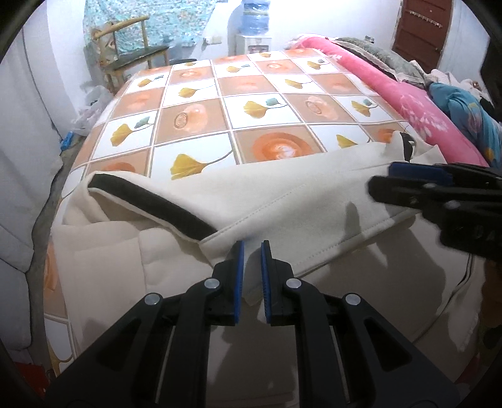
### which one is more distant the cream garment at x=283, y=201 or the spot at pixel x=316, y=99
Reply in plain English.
Looking at the cream garment at x=283, y=201 and the spot at pixel x=316, y=99, the one further back is the spot at pixel x=316, y=99.

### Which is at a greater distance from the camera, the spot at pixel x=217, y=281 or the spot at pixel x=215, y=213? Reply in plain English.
Between the spot at pixel x=217, y=281 and the spot at pixel x=215, y=213, the object deeper in the scene is the spot at pixel x=215, y=213.

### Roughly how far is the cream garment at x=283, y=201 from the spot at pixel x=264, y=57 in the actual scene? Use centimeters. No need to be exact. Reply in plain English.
The 3D distance between the cream garment at x=283, y=201 and the spot at pixel x=264, y=57 comes to 46 cm.

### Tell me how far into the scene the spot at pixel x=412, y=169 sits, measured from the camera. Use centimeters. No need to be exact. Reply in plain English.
The depth of the spot at pixel x=412, y=169 is 11 cm.

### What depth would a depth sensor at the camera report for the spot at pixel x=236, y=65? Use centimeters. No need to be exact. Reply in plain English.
The range from the camera to the spot at pixel x=236, y=65 is 37 cm.

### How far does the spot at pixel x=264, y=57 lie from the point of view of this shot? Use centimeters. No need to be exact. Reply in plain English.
In this image, the depth of the spot at pixel x=264, y=57 is roughly 40 cm.

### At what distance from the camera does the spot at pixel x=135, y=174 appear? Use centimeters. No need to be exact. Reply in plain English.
The depth of the spot at pixel x=135, y=174 is 13 cm.

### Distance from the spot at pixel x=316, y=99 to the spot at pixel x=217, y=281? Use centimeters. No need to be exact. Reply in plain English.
The distance of the spot at pixel x=217, y=281 from the spot at pixel x=316, y=99 is about 32 cm.

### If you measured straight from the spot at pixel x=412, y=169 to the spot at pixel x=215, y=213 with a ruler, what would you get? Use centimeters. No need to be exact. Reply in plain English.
The spot at pixel x=215, y=213 lies at a distance from the spot at pixel x=412, y=169 of about 16 cm.

